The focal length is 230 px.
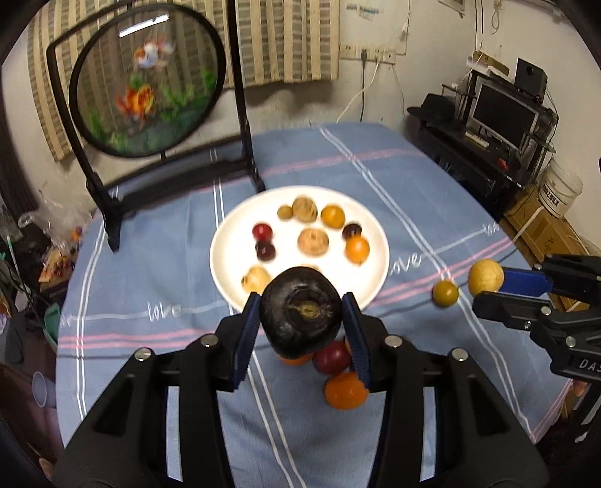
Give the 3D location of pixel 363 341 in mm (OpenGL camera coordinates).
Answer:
(24, -40, -81)

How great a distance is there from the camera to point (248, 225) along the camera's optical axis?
0.374 metres

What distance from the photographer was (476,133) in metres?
0.914

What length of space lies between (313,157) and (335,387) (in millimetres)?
463

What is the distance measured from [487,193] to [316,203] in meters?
0.893

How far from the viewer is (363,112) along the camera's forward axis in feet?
3.614

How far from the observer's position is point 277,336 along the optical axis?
0.337 ft

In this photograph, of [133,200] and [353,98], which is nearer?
[133,200]

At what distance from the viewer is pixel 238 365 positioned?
0.071 metres

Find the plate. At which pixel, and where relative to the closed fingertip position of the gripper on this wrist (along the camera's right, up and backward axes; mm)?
[225, 270], offset (-104, -11, -177)

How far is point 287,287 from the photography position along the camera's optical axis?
113 mm

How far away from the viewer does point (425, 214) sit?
388mm

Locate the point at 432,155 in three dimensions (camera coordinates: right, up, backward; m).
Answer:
(0.865, 0.538, -1.262)

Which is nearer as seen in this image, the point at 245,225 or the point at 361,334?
the point at 361,334

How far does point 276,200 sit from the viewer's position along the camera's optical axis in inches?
15.74

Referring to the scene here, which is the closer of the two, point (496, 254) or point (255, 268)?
point (255, 268)

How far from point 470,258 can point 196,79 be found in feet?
1.857

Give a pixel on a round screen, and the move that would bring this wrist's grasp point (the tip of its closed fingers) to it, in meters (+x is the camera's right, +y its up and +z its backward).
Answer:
(146,80), offset (-0.260, 0.300, -0.124)

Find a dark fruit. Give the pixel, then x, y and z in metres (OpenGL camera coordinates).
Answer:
[301,311], at (0.000, -0.036, -0.107)

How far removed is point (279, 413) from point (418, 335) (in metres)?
0.199
